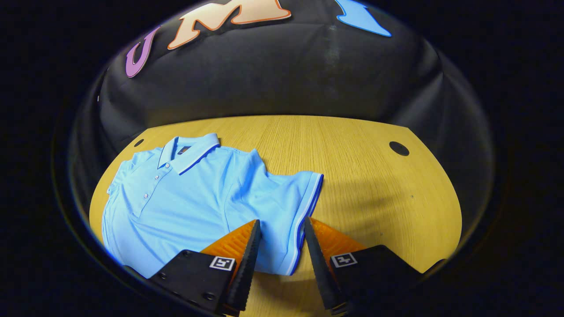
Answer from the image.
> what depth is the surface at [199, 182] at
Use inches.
7.6 inches
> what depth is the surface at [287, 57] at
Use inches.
9.5 inches
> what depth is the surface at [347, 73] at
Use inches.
9.9 inches
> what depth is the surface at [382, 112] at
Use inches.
12.4 inches
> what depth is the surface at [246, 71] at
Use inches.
10.7 inches
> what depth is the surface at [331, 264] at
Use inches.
2.3 inches
